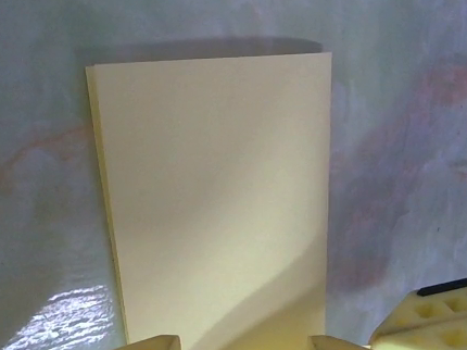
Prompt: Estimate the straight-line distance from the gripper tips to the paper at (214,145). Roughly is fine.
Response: 2 inches

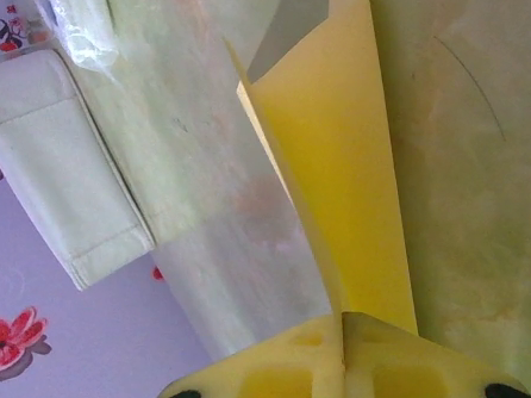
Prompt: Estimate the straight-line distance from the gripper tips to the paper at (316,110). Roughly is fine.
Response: 2 inches

